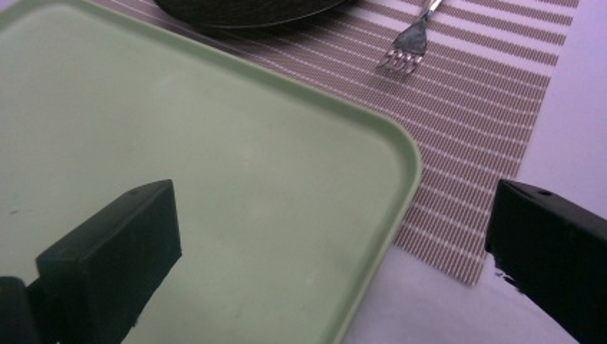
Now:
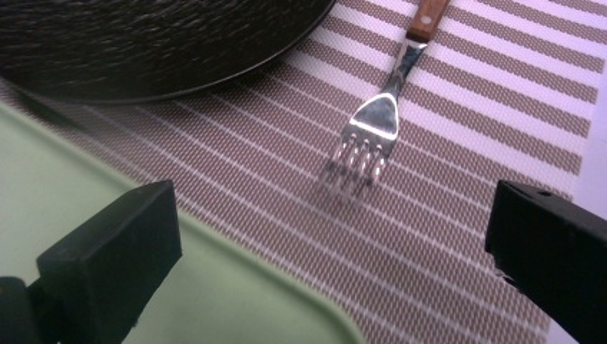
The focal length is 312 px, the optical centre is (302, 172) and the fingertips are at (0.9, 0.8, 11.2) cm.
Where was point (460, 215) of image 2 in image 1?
[470, 90]
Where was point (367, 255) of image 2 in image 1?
[408, 111]
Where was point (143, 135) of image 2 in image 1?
[258, 54]
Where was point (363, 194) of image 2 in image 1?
[403, 80]
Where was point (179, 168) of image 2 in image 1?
[287, 72]
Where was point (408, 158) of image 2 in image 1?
[434, 61]
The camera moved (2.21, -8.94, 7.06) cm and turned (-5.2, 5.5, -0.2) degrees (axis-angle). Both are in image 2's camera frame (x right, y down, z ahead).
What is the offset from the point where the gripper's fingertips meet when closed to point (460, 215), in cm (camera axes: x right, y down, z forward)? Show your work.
Match in image 1: (470, 90)
Lens distortion: small
Without the rotation = (470, 90) rotated by (5.2, -5.5, 0.2) degrees = (437, 64)
Parallax in y = 64 - 215 = -151 px
Pixels from centre = 64 - 172 = -108 px
Depth = (focal length * move down - pixels from centre * move ahead) / parallax = (312 * (-8.94) - (-108) * 7.06) / (-151) = (-2789.28 - (-762.48)) / (-151) = -2026.8 / (-151) = 13.4 cm
Right of the camera = (x - centre x) * depth / focal length = (460 - 302) * 13.4 / 312 = 6.8 cm
Down from the camera = (y - centre y) * depth / focal length = (215 - 172) * 13.4 / 312 = 1.8 cm
From the fingertips = (right, down, depth) - fingertips = (6.8, 1.8, 13.4) - (0.9, 0.8, 11.2) = (5.9, 1.0, 2.2) cm
Between the fingers? no
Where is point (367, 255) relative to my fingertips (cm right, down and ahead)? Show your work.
Match in image 1: (408, 111)
Lens distortion: small
Without the rotation = (408, 111) rotated by (5.2, -5.5, 0.2) degrees = (378, 83)
Parallax in y = 83 - 255 = -172 px
Pixels from centre = 83 - 172 = -89 px
Depth = (focal length * move down - pixels from centre * move ahead) / parallax = (312 * (-8.94) - (-89) * 7.06) / (-172) = (-2789.28 - (-628.34)) / (-172) = -2160.94 / (-172) = 12.6 cm
Right of the camera = (x - centre x) * depth / focal length = (367 - 302) * 12.6 / 312 = 2.6 cm
Down from the camera = (y - centre y) * depth / focal length = (255 - 172) * 12.6 / 312 = 3.4 cm
From the fingertips = (right, down, depth) - fingertips = (2.6, 3.4, 12.6) - (0.9, 0.8, 11.2) = (1.7, 2.6, 1.4) cm
Between the fingers? no
